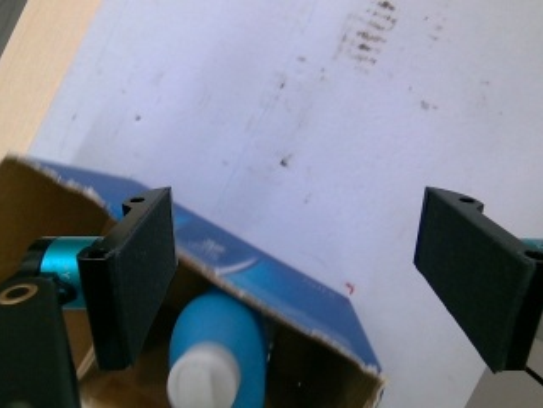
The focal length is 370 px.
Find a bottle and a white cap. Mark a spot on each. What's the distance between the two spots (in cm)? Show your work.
Bottle: pixel (218, 344), depth ≈ 17.5 cm
White cap: pixel (202, 379), depth ≈ 16.1 cm
Gap across the image ≈ 1.2 cm
Depth gap = 17.5 − 16.1 = 1.4 cm
Total distance = √(gap across the image² + depth gap²) = √(1.2² + 1.4²) = 1.8 cm
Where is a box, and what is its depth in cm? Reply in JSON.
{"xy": [43, 199], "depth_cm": 26.3}
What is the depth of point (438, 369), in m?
0.35
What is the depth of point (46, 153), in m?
0.38
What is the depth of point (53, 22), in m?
0.40
